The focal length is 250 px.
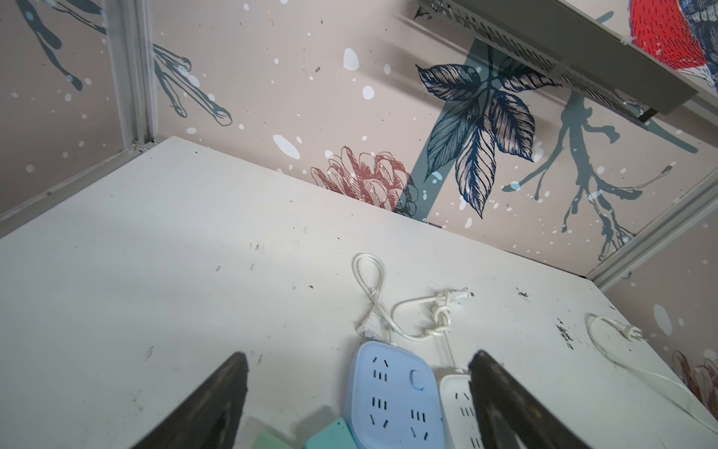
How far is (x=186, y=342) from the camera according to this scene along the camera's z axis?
25.1cm

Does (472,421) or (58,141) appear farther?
(58,141)

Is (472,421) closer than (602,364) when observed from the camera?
Yes

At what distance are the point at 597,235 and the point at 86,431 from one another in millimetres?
991

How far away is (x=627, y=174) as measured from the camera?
0.588 metres

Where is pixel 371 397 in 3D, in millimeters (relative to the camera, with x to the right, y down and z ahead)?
(14, 164, 248)

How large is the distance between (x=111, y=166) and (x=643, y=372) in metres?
1.058

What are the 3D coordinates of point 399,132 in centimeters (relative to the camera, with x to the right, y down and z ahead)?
(8.9, -17.1, 53.3)

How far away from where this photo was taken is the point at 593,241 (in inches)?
27.23

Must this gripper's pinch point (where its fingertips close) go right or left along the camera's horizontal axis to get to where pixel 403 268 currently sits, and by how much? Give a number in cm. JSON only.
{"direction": "right", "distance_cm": 8.5}

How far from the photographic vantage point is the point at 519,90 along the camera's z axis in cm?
49.5

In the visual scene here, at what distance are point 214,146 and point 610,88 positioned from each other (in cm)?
67.4

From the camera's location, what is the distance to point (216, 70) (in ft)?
1.515

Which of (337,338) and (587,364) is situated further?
(587,364)

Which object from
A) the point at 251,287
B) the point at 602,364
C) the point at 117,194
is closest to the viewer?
the point at 251,287

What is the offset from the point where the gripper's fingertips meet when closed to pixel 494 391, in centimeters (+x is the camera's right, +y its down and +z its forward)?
(4.3, -0.1, -1.6)

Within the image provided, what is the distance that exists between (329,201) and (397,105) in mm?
227

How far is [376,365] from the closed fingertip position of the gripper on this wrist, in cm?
20.6

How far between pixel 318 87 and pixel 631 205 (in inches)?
31.61

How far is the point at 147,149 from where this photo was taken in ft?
1.561

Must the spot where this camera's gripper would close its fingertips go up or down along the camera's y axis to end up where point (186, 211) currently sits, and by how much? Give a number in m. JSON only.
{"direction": "up", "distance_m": 0.061}

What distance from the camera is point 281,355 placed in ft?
0.905

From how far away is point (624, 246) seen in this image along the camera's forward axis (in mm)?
694

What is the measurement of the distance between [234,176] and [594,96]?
58.9 cm

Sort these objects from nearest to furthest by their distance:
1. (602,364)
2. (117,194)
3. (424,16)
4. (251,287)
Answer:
(251,287) < (117,194) < (424,16) < (602,364)

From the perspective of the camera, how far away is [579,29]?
297 millimetres

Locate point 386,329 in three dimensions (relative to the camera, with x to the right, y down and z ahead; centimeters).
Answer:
(4.0, 14.1, 34.3)
